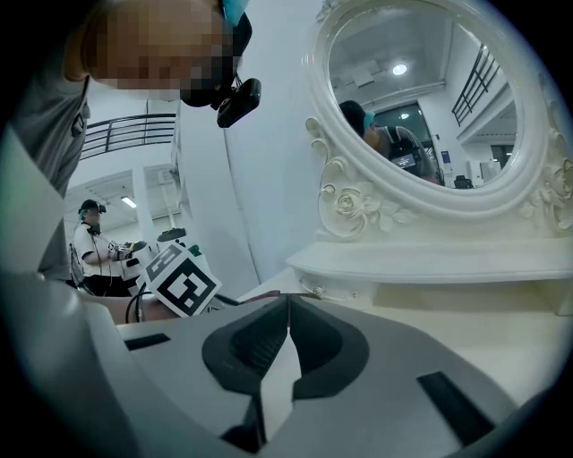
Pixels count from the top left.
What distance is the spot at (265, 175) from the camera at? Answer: 507mm.
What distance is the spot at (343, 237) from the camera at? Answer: 317mm.
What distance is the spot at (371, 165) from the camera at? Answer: 223mm.
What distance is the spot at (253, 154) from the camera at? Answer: 520mm.
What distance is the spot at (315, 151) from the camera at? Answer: 303mm.
